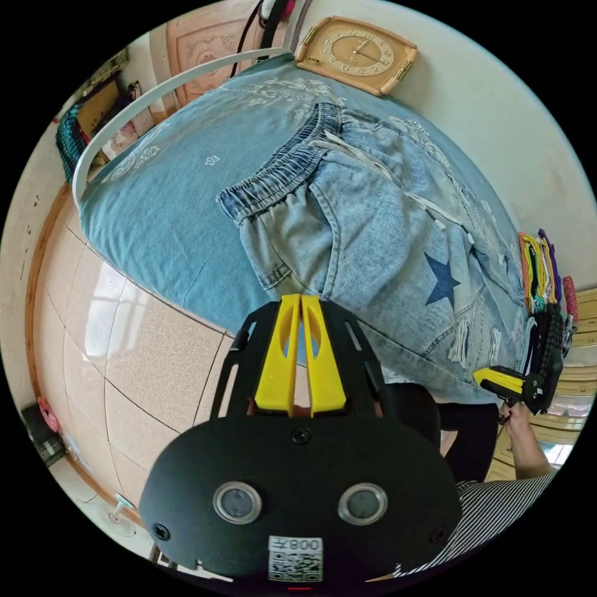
- Please compute the straight-line distance between pixel 316,244 and pixel 150,341. [millimeters] Just the number.
= 920
- How far off is pixel 426,253 from pixel 198,329? [millimeters] Just the number.
= 844
- Between pixel 198,329 and pixel 426,253, which is nearer the lens?
= pixel 426,253
- How far is it from pixel 199,262 over to pixel 197,267? [millimeters] Just the number.
= 7
- For pixel 431,262 and pixel 197,267, which is farther from the camera?
= pixel 431,262
